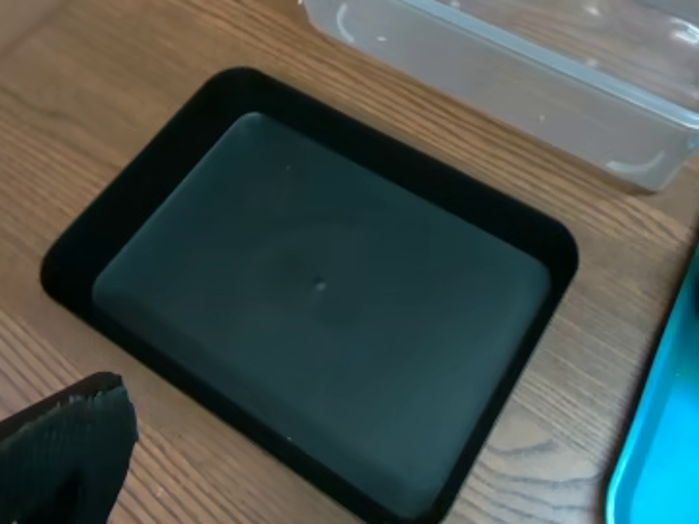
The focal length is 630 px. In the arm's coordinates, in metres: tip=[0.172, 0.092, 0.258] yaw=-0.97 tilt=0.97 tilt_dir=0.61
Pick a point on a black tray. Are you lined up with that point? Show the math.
Black tray: pixel (328, 282)
Going straight down, the gripper lands at: (434, 502)
Gap right in the image ≈ -0.066 m
Gap up in the image ≈ 0.123 m
Image right, in the arm's axes = (cos(yaw), sin(yaw)) = (cos(-0.97), sin(-0.97)) = (0.565, -0.825)
Image up, in the arm's axes = (-sin(yaw), cos(yaw)) = (0.825, 0.565)
Move = gap right * image right + gap up * image up = -0.066 * (0.565, -0.825) + 0.123 * (0.825, 0.565) = (0.064, 0.124) m
Target = tip + move = (0.172, 0.092) + (0.064, 0.124) = (0.236, 0.216) m
Length of the move = sqrt(0.064^2 + 0.124^2) = 0.140 m
Lined up (within 0.02 m)? 0.140 >= 0.02, so no
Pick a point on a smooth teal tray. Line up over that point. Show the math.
Smooth teal tray: pixel (671, 494)
Going straight down, the gripper lands at: (434, 502)
Gap right in the image ≈ 0.124 m
Gap up in the image ≈ 0.005 m
Image right, in the arm's axes = (cos(yaw), sin(yaw)) = (cos(-0.97), sin(-0.97)) = (0.565, -0.825)
Image up, in the arm's axes = (-sin(yaw), cos(yaw)) = (0.825, 0.565)
Move = gap right * image right + gap up * image up = 0.124 * (0.565, -0.825) + 0.005 * (0.825, 0.565) = (0.074, -0.099) m
Target = tip + move = (0.172, 0.092) + (0.074, -0.099) = (0.246, -0.007) m
Length of the move = sqrt(0.074^2 + (-0.099)^2) = 0.124 m
Lined up to begin with (within 0.02 m)? 0.124 >= 0.02, so no
